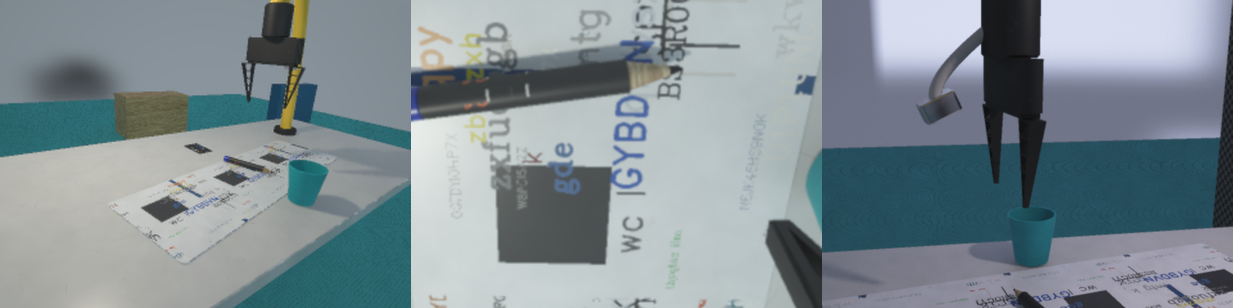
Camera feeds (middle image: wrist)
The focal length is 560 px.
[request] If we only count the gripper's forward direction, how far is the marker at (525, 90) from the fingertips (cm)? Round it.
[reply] 15 cm forward.
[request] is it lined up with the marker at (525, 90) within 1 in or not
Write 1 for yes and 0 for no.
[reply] 0
